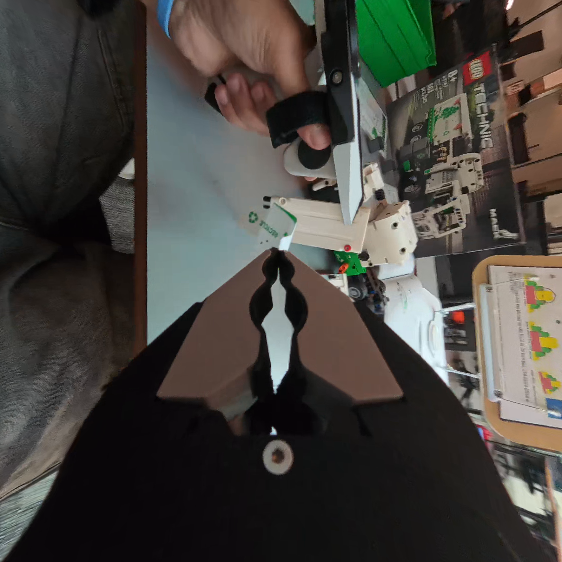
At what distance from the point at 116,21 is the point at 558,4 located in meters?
6.893

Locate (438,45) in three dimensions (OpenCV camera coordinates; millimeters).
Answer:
(860, -1289, 1396)

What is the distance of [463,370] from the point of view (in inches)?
131.53

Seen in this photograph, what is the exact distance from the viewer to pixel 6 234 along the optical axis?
23.4cm

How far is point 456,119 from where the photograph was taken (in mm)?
492

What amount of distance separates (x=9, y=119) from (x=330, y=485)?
0.383m

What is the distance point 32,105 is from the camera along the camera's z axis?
251 mm

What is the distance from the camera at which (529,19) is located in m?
3.940

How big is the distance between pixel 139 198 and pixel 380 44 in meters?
0.554

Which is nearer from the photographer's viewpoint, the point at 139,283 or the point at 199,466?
the point at 199,466

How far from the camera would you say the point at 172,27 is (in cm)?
17.3

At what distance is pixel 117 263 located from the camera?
326 mm

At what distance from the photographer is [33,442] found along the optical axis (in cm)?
23.2

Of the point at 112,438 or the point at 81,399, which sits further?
the point at 81,399

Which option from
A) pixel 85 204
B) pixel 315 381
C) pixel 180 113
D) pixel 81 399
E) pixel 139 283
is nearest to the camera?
pixel 315 381

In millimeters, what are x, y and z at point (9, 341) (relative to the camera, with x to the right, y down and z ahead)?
(-228, 51, 216)

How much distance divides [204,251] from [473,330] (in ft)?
6.608

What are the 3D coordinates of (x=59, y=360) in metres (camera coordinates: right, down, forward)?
(-0.209, 0.076, 0.242)

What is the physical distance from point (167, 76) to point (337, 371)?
10.47 inches

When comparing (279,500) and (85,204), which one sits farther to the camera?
(85,204)

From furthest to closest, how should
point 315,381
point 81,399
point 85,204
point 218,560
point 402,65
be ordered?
point 402,65
point 85,204
point 81,399
point 315,381
point 218,560

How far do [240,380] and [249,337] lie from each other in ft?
0.051

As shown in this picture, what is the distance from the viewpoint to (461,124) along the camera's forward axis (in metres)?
0.486
